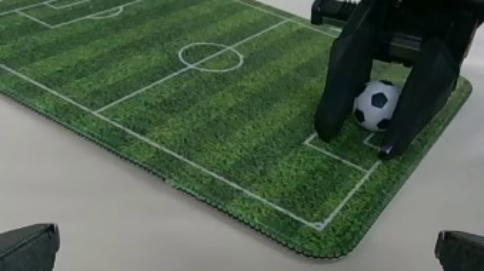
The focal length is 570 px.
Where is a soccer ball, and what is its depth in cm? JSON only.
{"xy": [373, 111], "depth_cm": 24.2}
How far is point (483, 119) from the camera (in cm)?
28.2
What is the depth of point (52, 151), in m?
0.207
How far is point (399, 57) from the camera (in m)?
0.257
